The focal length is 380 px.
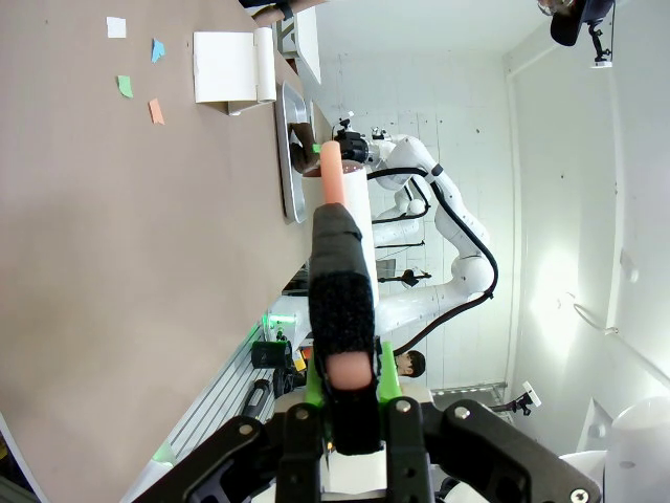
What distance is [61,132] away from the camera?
0.682 feet

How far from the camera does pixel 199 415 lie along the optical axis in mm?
679

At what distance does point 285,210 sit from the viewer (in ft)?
2.956

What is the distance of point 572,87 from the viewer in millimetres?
2396

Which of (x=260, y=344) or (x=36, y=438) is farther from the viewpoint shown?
(x=260, y=344)

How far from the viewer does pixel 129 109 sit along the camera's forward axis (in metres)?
0.291

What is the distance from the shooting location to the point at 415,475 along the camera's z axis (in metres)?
0.076

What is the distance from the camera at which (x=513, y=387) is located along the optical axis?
4294 millimetres

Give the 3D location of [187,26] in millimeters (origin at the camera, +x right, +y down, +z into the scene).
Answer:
(-198, -313, 386)

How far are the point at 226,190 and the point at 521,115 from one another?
3938 millimetres

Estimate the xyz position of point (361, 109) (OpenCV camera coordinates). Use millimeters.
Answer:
(220, -1855, 4067)

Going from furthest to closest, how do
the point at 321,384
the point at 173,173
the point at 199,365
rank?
the point at 199,365
the point at 173,173
the point at 321,384

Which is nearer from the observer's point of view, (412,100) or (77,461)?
(77,461)

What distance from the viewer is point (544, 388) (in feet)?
10.958

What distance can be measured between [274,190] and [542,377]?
3.644 m

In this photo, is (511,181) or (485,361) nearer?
(511,181)

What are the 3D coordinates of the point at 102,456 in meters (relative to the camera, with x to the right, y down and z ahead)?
(-0.190, 0.146, 0.231)

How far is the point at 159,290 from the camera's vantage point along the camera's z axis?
1.154 feet

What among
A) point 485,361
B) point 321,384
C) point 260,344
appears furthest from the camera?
point 485,361

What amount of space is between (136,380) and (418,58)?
443.6 cm

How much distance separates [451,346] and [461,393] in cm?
70.9

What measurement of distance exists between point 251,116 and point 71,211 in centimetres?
49.0

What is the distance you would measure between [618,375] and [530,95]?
2.727 metres
